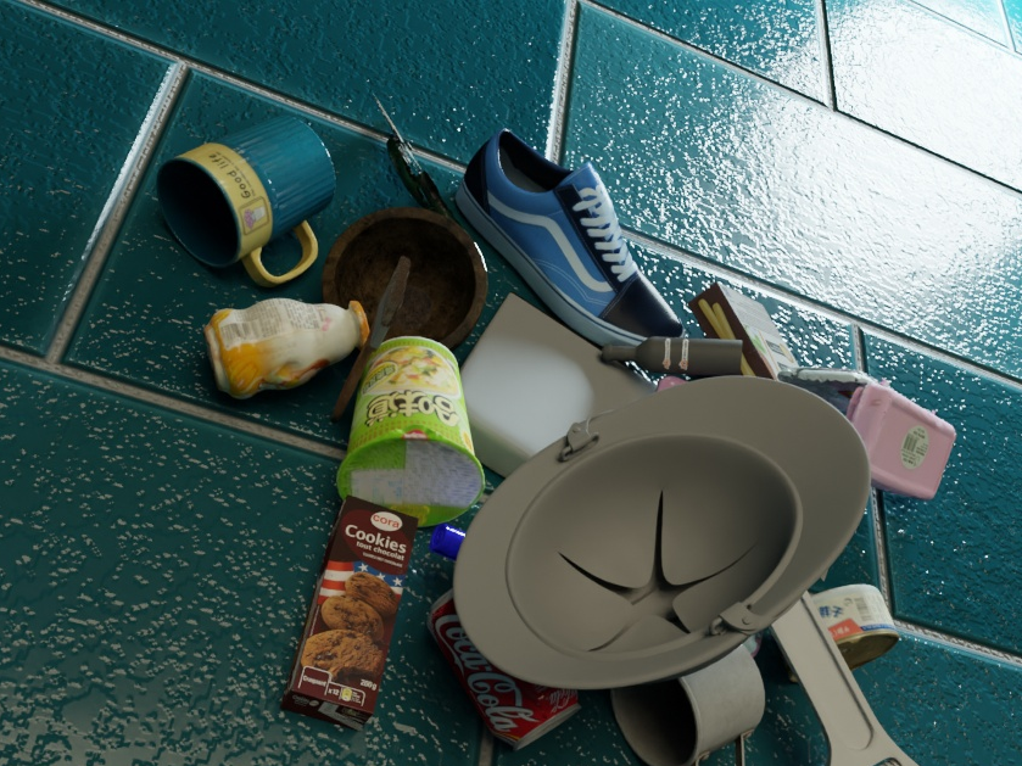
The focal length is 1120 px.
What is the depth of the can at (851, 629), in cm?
83.0
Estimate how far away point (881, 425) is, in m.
0.894
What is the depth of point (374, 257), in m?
0.819
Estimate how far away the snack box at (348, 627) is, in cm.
71.4
